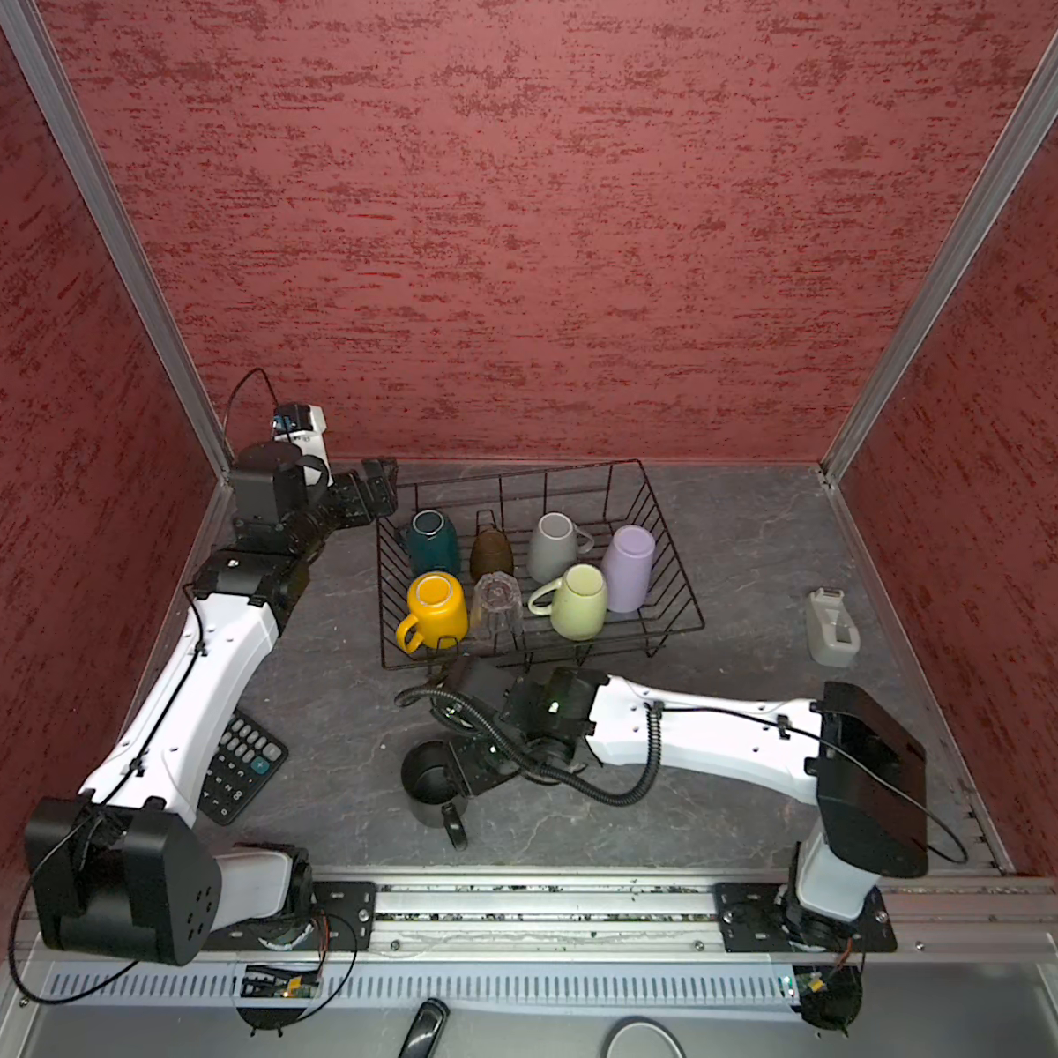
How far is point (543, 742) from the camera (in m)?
0.56
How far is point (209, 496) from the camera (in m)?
1.25
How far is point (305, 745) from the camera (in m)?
0.89
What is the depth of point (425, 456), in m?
1.28
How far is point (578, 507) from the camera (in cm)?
117.3
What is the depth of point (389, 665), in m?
0.84
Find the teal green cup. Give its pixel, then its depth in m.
(431, 540), 0.951 m
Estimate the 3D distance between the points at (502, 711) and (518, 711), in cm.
1.6
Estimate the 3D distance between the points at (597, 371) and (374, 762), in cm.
71.9
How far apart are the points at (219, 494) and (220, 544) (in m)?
0.16
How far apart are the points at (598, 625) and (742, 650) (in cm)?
23.5
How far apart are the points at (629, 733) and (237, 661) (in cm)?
32.2
